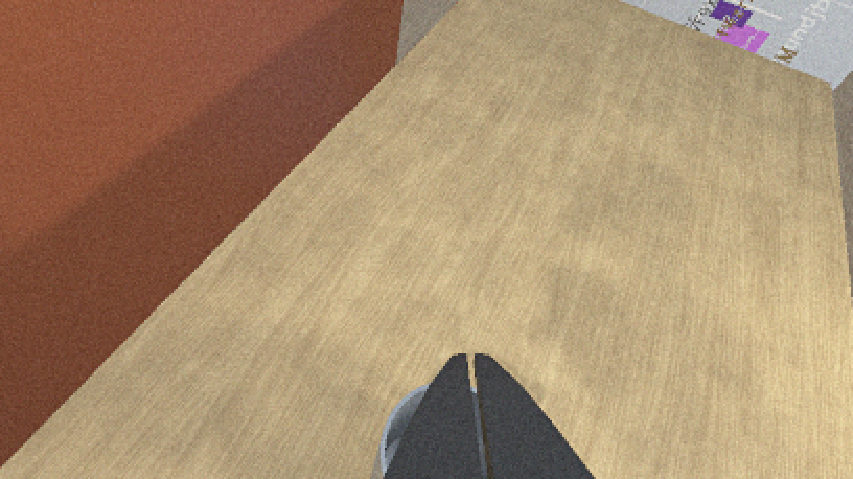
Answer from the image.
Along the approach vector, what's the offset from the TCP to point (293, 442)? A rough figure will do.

The fingertips would draw even with point (293, 442) after a forward move of 23 centimeters.

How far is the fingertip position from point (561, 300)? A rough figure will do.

Distance from the fingertips to point (561, 300): 42 centimeters.

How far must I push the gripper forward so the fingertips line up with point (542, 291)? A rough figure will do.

The forward offset of point (542, 291) from the gripper's fingertips along the approach axis is 38 centimeters.

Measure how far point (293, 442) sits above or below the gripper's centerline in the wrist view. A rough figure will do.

In the eye-in-hand camera, the up/down gap between the gripper's aim and point (293, 442) is 20 centimeters down.

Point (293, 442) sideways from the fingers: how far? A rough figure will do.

The side-to-side move that centers the gripper on point (293, 442) is 13 centimeters to the left.

